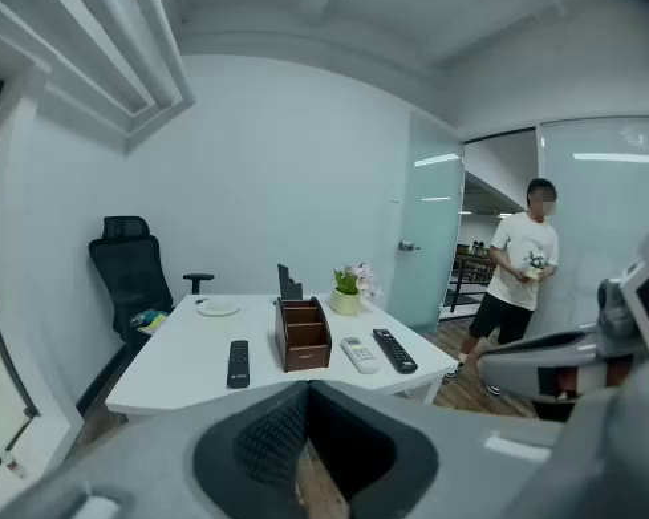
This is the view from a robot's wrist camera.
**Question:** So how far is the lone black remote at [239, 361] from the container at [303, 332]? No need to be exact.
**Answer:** 15 centimeters

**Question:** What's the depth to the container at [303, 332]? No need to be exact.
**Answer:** 42 centimeters

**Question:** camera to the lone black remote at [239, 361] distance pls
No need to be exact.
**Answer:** 36 centimeters

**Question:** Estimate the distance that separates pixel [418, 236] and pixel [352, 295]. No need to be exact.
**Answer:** 158 centimeters

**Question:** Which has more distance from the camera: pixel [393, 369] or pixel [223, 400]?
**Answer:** pixel [393, 369]

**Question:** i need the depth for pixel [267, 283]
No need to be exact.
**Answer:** 155 centimeters

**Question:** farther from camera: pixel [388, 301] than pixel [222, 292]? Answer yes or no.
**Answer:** yes

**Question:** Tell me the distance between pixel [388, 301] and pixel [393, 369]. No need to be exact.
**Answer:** 163 centimeters

